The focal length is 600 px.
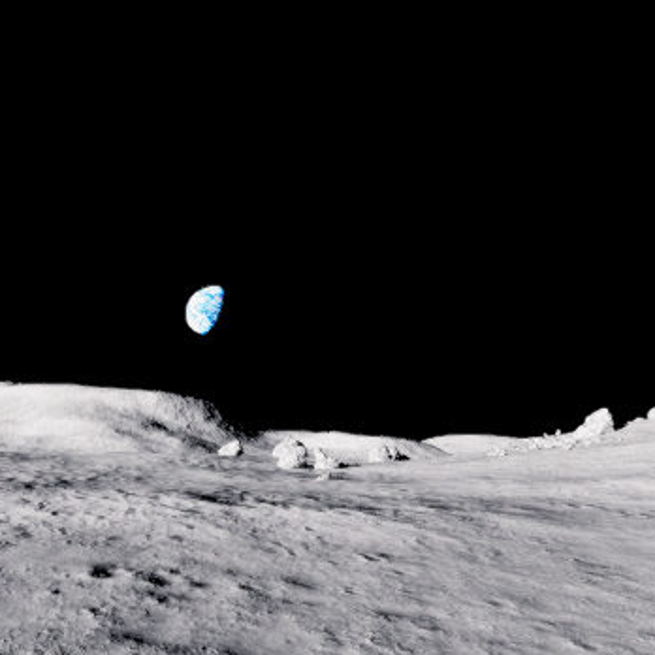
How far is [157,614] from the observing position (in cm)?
903

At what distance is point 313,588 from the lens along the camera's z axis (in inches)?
433

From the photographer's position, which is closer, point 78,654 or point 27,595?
point 78,654

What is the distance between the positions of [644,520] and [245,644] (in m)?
18.7

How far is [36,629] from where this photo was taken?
8110 millimetres

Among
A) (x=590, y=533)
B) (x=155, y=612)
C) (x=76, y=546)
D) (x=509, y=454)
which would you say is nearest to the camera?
(x=155, y=612)

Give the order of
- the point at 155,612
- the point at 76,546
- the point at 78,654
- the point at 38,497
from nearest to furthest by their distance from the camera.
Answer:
the point at 78,654 → the point at 155,612 → the point at 76,546 → the point at 38,497

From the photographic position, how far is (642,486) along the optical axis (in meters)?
32.9

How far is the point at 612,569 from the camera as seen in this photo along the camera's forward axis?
43.5 feet

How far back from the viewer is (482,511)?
23.9 m

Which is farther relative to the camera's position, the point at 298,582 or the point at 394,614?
the point at 298,582

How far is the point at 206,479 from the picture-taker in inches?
1602

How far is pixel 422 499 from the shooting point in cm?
2868

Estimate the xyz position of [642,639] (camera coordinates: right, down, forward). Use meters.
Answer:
(4.78, 4.77, 8.66)

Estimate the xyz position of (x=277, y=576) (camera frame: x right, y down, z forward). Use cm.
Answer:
(-98, 506, 1177)

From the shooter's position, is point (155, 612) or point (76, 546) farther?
point (76, 546)

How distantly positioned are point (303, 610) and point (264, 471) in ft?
150

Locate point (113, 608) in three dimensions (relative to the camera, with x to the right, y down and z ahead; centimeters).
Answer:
(-330, 444, 924)

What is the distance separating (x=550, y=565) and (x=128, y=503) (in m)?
15.6

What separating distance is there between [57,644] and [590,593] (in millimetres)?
9316

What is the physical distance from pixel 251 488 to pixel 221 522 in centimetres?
1481

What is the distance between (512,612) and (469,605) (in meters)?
0.75

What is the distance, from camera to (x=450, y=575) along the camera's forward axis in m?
12.5
